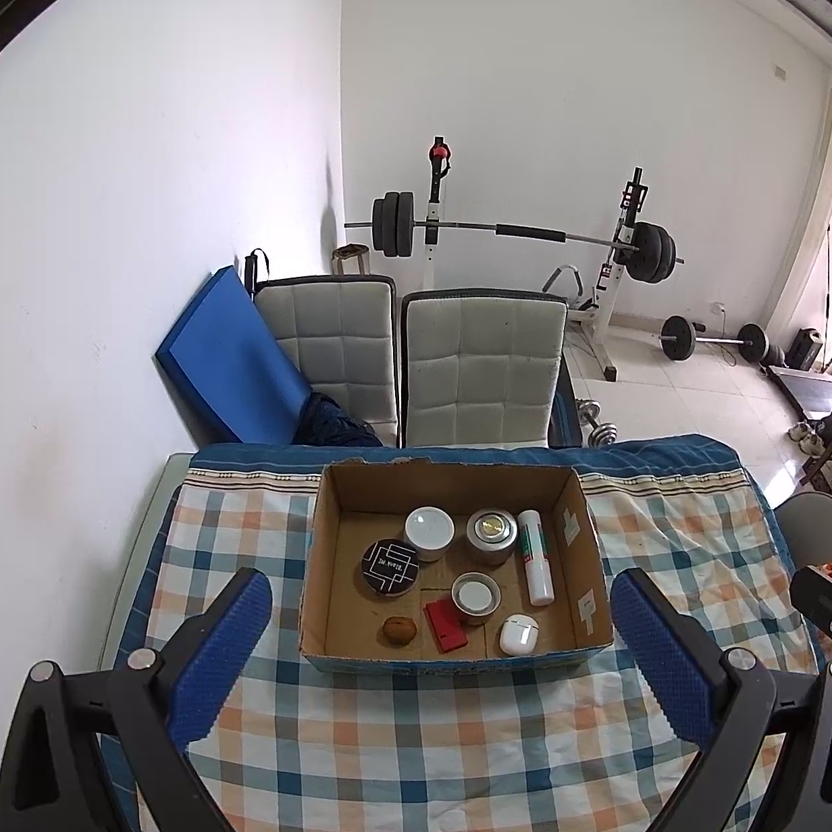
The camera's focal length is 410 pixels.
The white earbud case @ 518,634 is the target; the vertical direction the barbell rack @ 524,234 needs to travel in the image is down.
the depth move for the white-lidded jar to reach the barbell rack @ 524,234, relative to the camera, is farther
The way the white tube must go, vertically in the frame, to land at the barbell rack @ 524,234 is up.
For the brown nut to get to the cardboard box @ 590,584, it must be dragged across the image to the right.
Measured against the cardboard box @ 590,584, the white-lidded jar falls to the left in the image.
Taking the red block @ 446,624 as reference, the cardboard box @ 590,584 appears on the right side in the photo.
